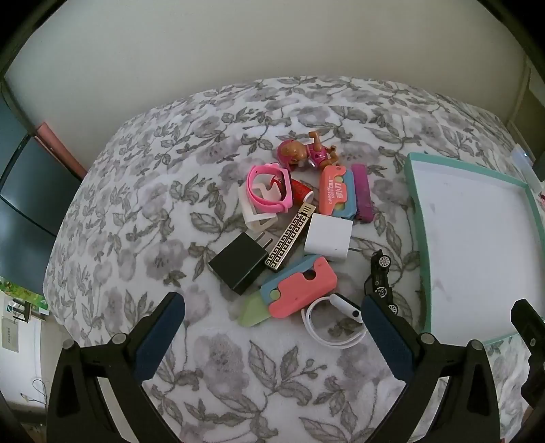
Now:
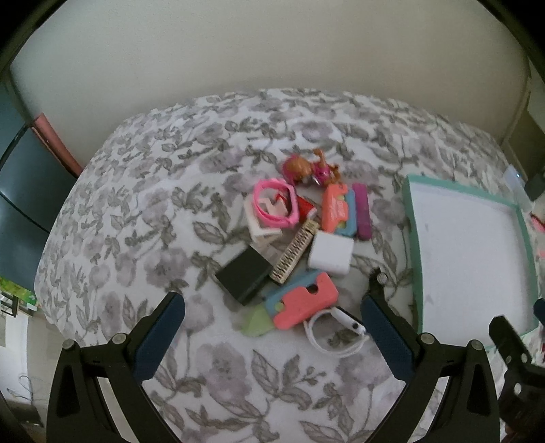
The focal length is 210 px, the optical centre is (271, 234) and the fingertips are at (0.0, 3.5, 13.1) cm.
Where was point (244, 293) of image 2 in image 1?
[239, 281]
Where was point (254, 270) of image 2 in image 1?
[250, 258]
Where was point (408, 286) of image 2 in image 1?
[415, 270]
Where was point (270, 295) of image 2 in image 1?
[266, 282]
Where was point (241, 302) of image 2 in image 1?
[236, 290]
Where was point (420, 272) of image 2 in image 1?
[426, 256]
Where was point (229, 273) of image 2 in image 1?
[224, 261]
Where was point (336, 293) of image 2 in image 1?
[335, 279]
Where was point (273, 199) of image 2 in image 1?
[269, 185]
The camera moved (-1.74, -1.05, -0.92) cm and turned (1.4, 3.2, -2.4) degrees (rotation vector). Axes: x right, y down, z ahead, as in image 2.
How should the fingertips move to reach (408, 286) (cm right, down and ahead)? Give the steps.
Same point in image 1: (415, 270)
Lens distortion: too large to triangulate
Depth by eye ~ 19.8 cm
Right of the camera ~ 15.7 cm
Down from the camera ~ 6.0 cm
Offset = (right, down, depth) - fingertips = (15.7, 6.0, 19.8) - (0.0, 3.5, 13.1) = (15.7, 2.5, 6.7) cm
Between the fingers? no
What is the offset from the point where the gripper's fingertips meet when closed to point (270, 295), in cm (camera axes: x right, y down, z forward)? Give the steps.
Same point in image 1: (266, 282)
Lens distortion: small
Without the rotation = (266, 282) rotated by (-1.4, -3.2, 2.4) degrees = (252, 287)
Disparity in x = 252 - 270 = -18 px
Pixels from centre = 252 - 271 = -19 px
Depth = (focal length * move right - pixels from centre * move ahead) / disparity = (210 * (-1.74) - (-19) * (-0.92)) / (-18) = (-365.4 - 17.48) / (-18) = -382.88 / (-18) = 21.3 cm
Right of the camera ~ -0.2 cm
Down from the camera ~ 6.3 cm
Offset = (right, down, depth) - fingertips = (-0.2, 6.3, 21.3) - (0.0, 3.5, 13.1) = (-0.2, 2.8, 8.2) cm
Between the fingers? no
